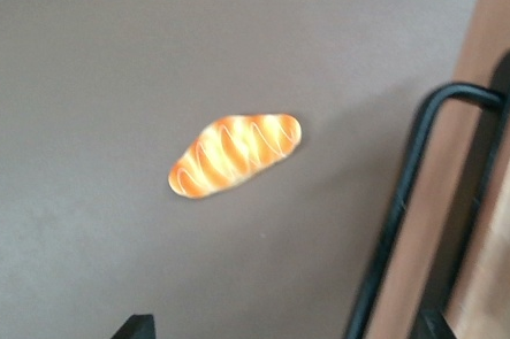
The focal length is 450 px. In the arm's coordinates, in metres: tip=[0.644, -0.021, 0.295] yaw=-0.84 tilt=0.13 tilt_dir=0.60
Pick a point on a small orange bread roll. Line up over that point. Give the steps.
Small orange bread roll: at (235, 153)
Spot straight below the gripper: (299, 196)
Error right in the image ≈ -0.058 m
Error up in the image ≈ 0.045 m
Image right, in the arm's axes = (cos(yaw), sin(yaw)) = (cos(-0.84), sin(-0.84)) = (0.667, -0.745)
Image up, in the arm's axes = (-sin(yaw), cos(yaw)) = (0.745, 0.667)
Move = error right * image right + error up * image up = -0.058 * (0.667, -0.745) + 0.045 * (0.745, 0.667) = (-0.005, 0.073) m
Goal = tip + move = (0.644, -0.021) + (-0.005, 0.073) = (0.639, 0.052) m
Length of the move = sqrt((-0.005)^2 + 0.073^2) = 0.073 m
Lined up before the move (within 0.02 m)? 0.073 >= 0.02, so no
